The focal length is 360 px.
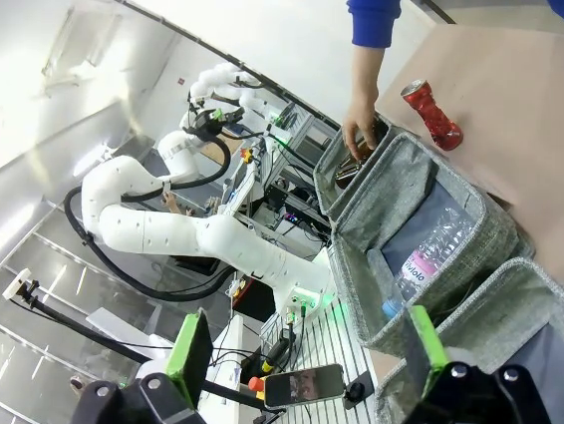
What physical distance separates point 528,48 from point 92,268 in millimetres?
3654

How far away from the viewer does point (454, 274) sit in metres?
0.340

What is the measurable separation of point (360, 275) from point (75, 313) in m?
3.070

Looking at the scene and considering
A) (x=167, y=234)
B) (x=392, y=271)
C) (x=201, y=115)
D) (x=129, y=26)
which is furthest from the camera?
(x=129, y=26)

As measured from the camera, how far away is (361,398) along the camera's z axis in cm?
66.3

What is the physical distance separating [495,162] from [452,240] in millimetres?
139

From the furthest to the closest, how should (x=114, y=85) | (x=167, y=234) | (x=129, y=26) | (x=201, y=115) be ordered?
1. (x=114, y=85)
2. (x=129, y=26)
3. (x=201, y=115)
4. (x=167, y=234)

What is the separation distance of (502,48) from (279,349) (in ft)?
3.076

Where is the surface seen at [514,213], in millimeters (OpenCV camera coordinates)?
(297, 0, 396)

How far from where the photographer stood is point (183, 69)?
447.9 centimetres

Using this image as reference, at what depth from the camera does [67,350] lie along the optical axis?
2477 millimetres

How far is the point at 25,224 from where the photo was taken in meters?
2.874

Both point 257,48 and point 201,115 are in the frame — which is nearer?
point 201,115

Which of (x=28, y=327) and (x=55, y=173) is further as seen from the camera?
(x=55, y=173)

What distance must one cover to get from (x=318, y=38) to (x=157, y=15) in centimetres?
85.2

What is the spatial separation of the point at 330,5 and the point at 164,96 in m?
3.459

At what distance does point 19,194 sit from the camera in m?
2.571

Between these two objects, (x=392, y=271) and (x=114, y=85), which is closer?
(x=392, y=271)

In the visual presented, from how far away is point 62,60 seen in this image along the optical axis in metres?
2.205

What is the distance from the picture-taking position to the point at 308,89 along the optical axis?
1856mm

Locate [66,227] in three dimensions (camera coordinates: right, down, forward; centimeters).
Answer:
(-224.5, 14.8, 329.7)

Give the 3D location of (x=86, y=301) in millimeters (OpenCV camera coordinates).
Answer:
(-1809, 807, 2921)

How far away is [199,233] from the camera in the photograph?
35.60 inches
